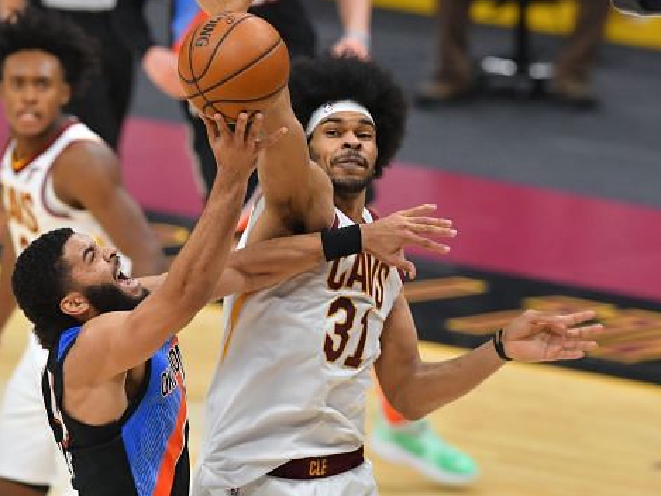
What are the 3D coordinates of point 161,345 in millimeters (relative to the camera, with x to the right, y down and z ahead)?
(-351, 203, 9022)

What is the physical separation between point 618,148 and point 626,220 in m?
2.86

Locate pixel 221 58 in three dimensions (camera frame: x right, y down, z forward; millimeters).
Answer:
(-216, -378, 8657)

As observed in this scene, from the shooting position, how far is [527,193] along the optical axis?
2263 centimetres

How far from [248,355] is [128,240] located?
7.97ft

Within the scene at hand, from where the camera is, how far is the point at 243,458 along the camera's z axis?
32.0 feet

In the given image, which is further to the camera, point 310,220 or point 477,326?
point 477,326

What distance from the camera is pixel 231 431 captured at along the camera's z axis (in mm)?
9811

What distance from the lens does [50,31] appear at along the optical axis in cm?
1281

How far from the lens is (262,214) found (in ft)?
31.9

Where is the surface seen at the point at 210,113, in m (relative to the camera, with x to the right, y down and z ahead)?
(-0.24, -0.27, 8.74)

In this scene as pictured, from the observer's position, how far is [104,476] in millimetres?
9268

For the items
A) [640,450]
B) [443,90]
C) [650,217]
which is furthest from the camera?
[443,90]

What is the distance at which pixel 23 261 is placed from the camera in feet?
30.4

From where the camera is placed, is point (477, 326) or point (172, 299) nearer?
point (172, 299)

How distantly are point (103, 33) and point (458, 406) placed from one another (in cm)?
239

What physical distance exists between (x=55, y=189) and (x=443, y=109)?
13862 mm

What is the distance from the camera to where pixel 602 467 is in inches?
611

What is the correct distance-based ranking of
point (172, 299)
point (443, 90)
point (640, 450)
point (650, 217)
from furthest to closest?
point (443, 90), point (650, 217), point (640, 450), point (172, 299)

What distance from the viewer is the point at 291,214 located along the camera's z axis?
9572 mm

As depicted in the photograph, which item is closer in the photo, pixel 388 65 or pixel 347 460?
pixel 347 460

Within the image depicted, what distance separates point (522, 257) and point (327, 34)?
858 cm

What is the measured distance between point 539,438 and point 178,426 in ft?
21.3
